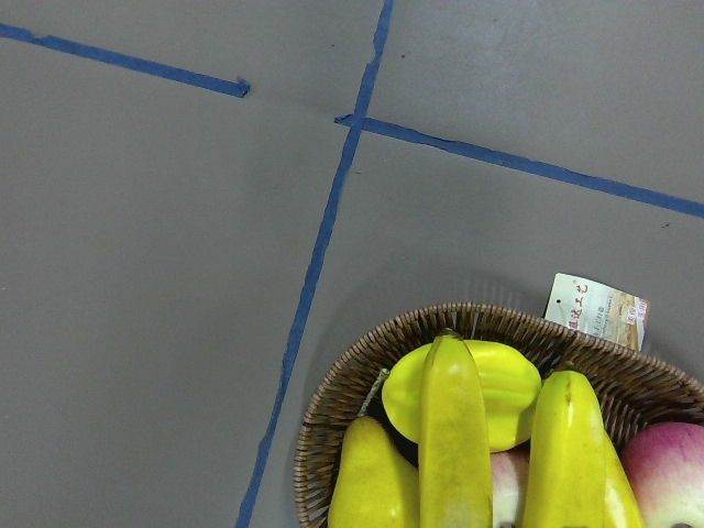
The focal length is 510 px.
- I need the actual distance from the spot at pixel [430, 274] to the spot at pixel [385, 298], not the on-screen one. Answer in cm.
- 3.9 cm
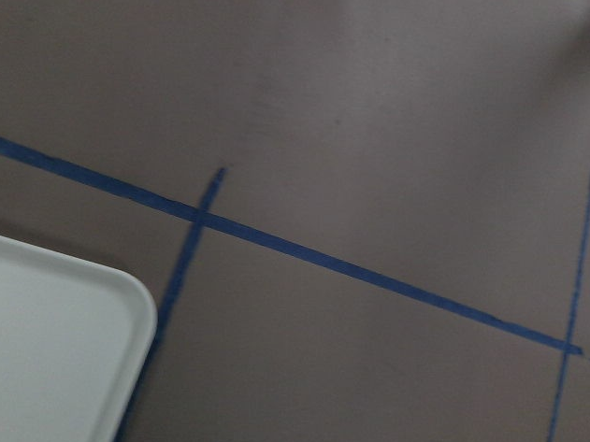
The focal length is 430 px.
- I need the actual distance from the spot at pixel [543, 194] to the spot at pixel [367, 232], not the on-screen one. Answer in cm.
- 21.1 cm
